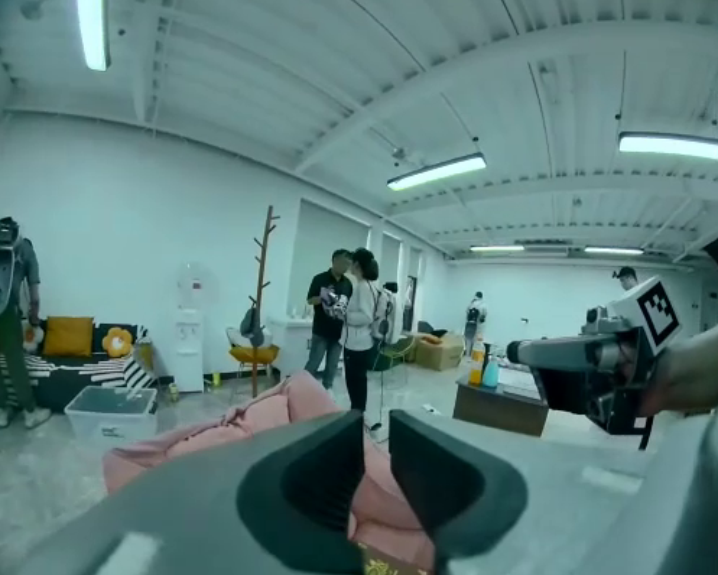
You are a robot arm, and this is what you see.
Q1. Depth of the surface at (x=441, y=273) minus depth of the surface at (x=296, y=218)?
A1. 2.57 m

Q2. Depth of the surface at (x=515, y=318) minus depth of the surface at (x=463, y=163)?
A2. 2.58 m

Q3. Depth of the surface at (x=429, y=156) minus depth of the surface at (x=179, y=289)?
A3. 0.44 m

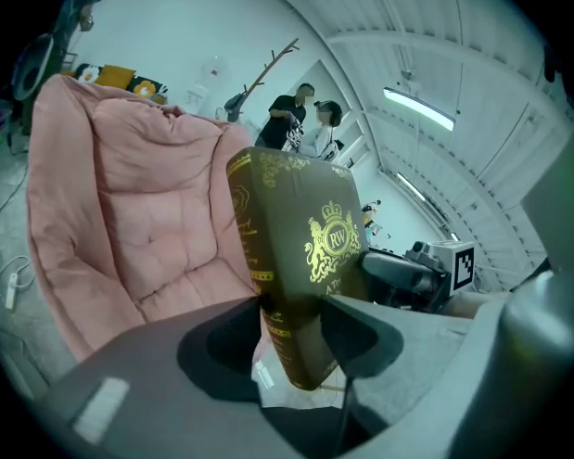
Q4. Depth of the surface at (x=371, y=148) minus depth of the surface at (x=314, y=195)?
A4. 3.66 m

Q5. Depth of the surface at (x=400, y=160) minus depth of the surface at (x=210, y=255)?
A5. 2.78 m

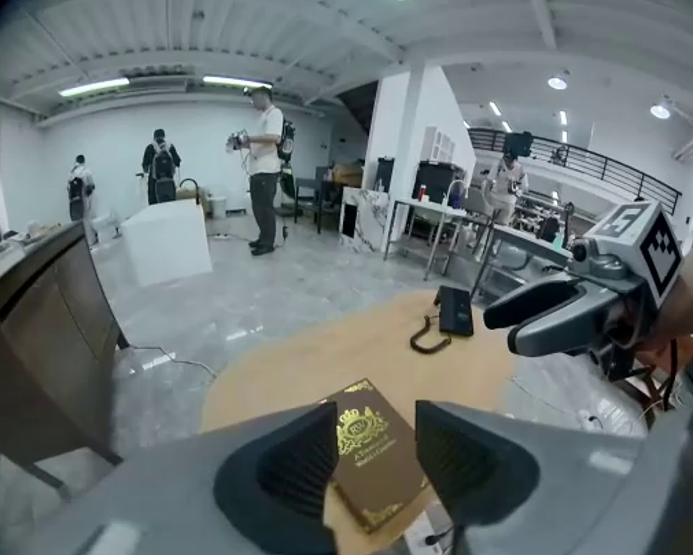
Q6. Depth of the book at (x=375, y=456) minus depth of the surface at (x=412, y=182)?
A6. -2.36 m

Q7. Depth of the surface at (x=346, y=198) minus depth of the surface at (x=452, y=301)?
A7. 2.10 m

